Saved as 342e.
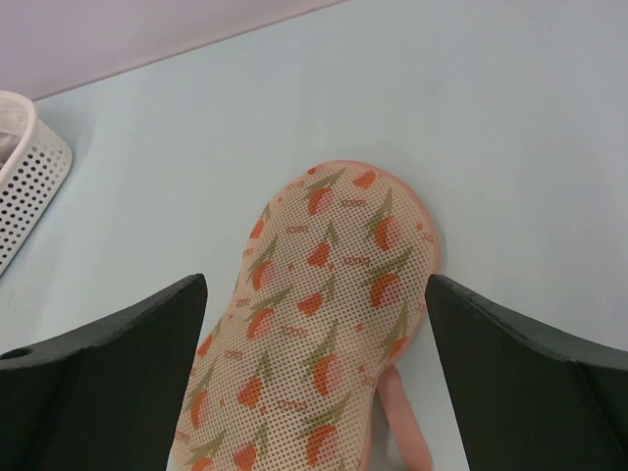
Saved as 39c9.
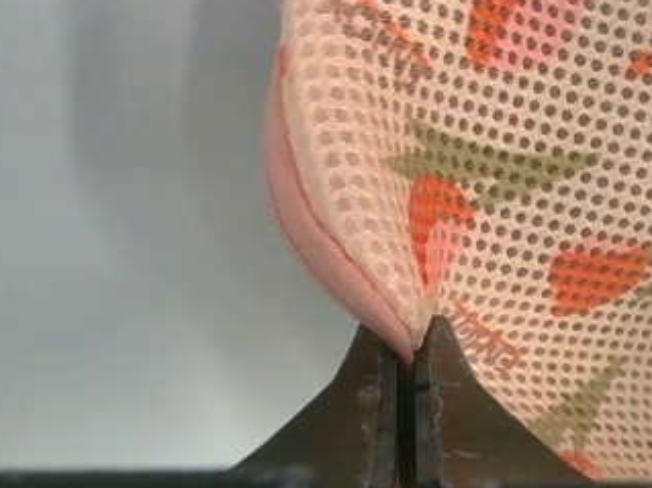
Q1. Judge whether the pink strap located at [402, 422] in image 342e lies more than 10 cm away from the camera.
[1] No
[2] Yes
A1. 2

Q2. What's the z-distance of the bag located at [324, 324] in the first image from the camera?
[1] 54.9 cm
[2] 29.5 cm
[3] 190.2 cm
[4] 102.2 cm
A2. 2

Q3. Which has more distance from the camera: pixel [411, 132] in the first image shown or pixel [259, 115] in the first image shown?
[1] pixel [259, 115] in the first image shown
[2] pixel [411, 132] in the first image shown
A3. 1

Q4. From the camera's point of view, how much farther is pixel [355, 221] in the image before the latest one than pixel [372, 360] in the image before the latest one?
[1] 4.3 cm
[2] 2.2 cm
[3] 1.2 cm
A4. 1

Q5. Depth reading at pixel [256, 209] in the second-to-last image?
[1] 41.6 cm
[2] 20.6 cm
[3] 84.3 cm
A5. 1

